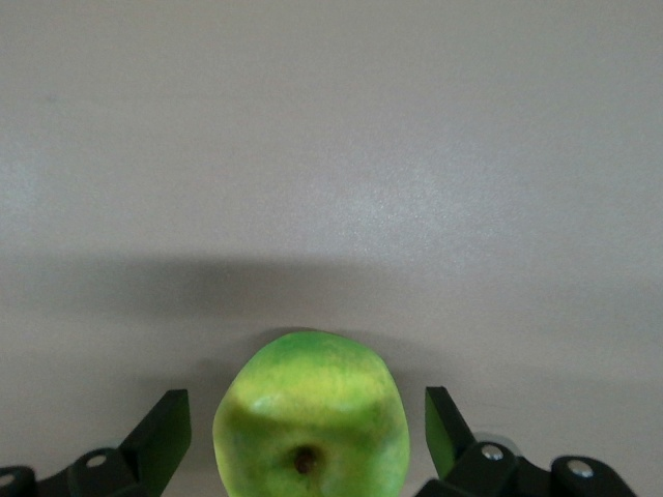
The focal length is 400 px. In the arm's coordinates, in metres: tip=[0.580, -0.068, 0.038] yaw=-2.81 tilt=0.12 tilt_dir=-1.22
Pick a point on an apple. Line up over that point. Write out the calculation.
Apple: pixel (312, 424)
Spot straight below the gripper: (307, 396)
Offset right in the picture: about 0.004 m
Offset up in the picture: about -0.001 m
Picture right, in the arm's axes = (cos(yaw), sin(yaw)) = (cos(-2.81), sin(-2.81)) = (-0.946, -0.326)
Picture up, in the arm's axes = (-sin(yaw), cos(yaw)) = (0.326, -0.946)
Move = offset right * picture right + offset up * picture up = 0.004 * (-0.946, -0.326) + (-0.001) * (0.326, -0.946) = (-0.004, 0.000) m
Goal = tip + move = (0.580, -0.068) + (-0.004, 0.000) = (0.576, -0.068) m
Distance to move = sqrt((-0.004)^2 + 0.000^2) = 0.004 m
Lined up already (within 0.02 m)? 0.004 < 0.02, so yes
